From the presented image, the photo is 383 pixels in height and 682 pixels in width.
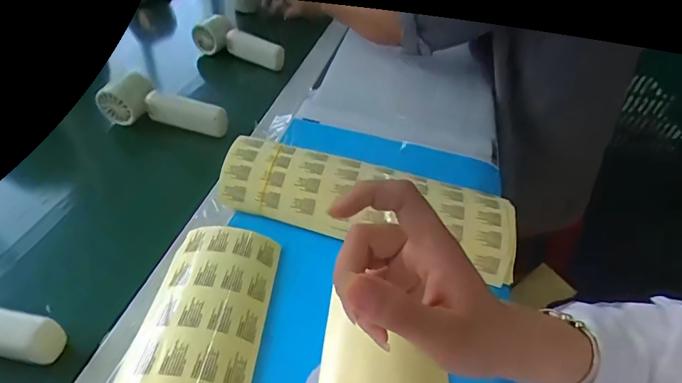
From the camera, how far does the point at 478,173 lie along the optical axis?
57.1 cm

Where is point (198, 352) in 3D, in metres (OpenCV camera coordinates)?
(-0.106, 0.120, 0.303)

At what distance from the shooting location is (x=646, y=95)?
1231mm

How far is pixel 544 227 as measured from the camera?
4.350 feet

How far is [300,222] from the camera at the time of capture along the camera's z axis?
426 millimetres

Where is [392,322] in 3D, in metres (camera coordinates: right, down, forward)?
(0.025, 0.063, 0.196)

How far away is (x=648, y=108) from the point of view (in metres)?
1.25

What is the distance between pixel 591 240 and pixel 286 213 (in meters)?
1.15

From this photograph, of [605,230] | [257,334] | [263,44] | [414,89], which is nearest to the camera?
[257,334]

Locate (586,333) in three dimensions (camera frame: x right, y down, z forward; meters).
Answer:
(0.167, 0.097, 0.275)

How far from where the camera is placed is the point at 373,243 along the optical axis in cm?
22.3

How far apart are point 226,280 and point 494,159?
42.6 centimetres

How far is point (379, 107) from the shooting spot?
1.11m

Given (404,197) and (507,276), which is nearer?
(404,197)

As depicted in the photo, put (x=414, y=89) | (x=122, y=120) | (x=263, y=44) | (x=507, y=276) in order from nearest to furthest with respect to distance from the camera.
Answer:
(x=507, y=276) < (x=122, y=120) < (x=263, y=44) < (x=414, y=89)

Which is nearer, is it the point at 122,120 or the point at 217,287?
the point at 217,287

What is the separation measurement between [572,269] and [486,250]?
41.86 inches

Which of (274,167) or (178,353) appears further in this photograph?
(274,167)

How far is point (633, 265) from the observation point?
134.0 centimetres

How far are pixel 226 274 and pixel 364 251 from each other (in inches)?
7.05

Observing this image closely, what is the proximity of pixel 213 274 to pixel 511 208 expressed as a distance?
0.32 metres

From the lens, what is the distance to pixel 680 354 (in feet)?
0.88

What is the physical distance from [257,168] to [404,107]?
0.69 m
